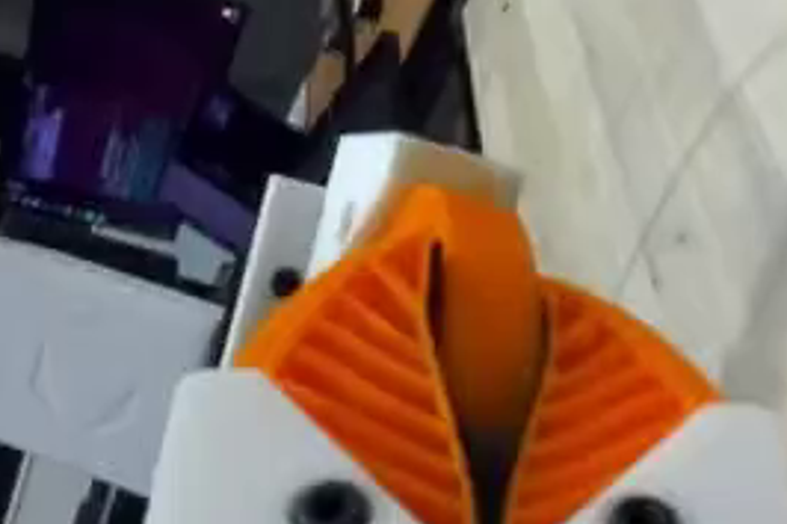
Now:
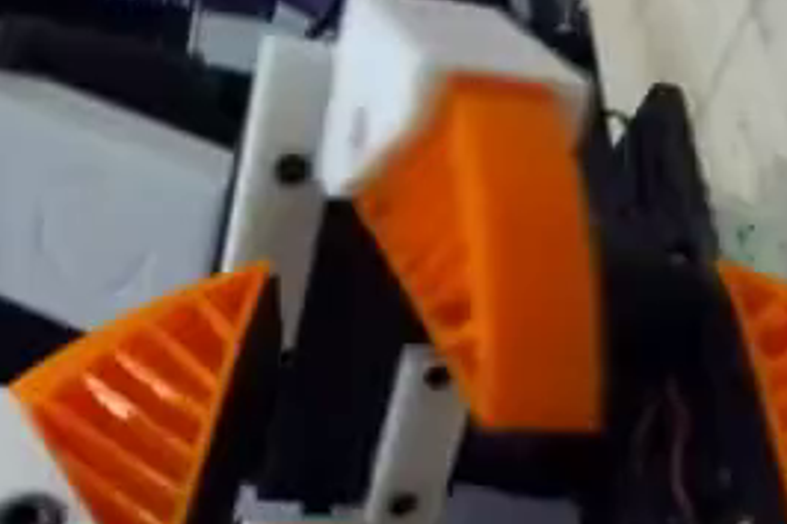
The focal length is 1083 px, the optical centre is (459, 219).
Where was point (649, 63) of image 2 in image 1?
hidden
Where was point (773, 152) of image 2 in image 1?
hidden
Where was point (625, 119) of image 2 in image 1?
hidden
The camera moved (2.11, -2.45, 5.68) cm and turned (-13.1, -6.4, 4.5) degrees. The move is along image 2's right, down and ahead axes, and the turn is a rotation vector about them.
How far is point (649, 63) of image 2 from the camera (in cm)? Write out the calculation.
Match in image 1: hidden, so can't triangulate
Depth ≈ 52.9 cm
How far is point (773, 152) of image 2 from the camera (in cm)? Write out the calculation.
Match in image 1: hidden, so can't triangulate
Depth ≈ 40.5 cm
